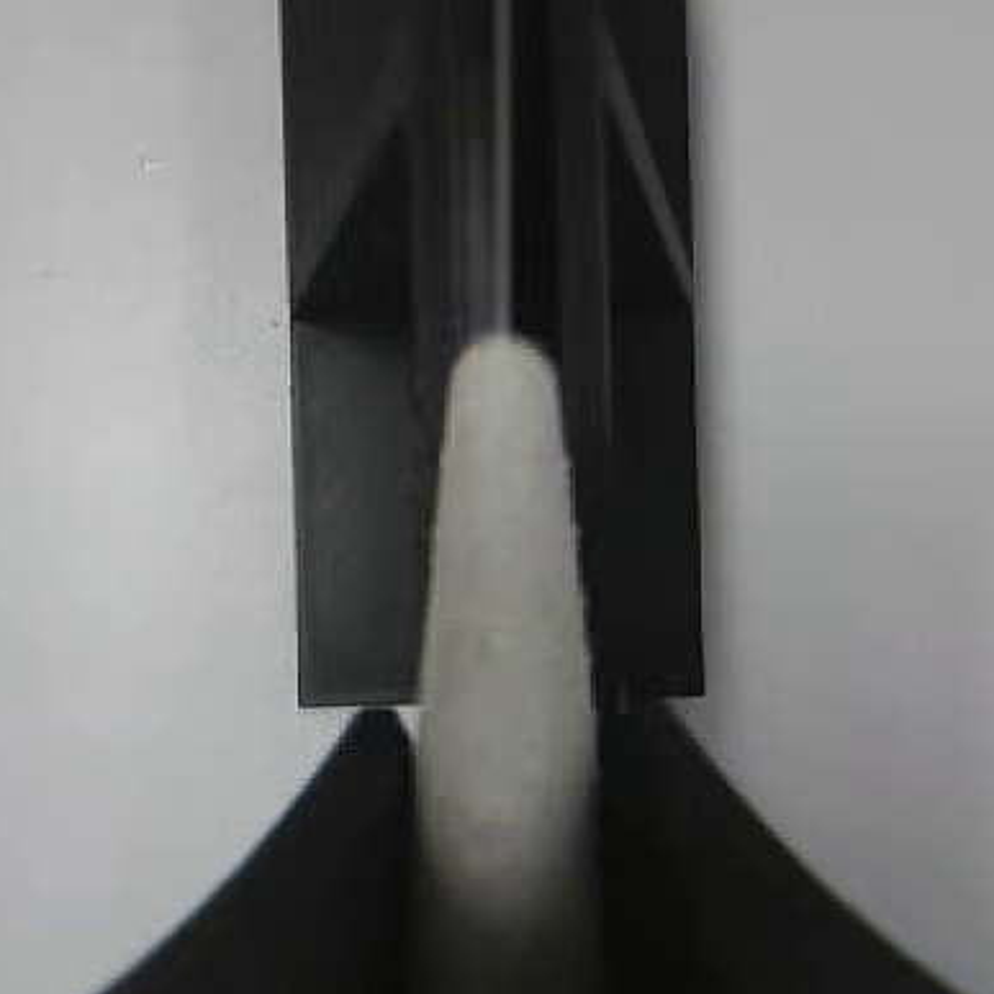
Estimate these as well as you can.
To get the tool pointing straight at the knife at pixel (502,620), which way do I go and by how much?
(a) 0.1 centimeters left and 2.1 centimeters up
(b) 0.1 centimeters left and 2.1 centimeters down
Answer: a
